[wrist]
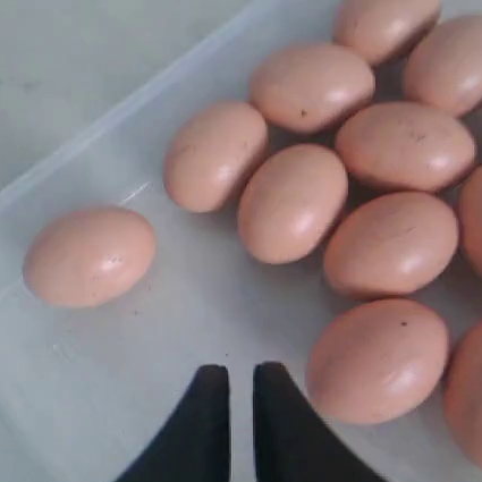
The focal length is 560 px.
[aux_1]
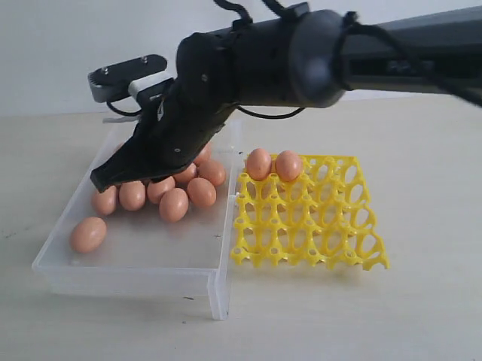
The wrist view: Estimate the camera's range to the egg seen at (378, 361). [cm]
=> 20.0
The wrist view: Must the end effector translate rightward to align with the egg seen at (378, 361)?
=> Yep.
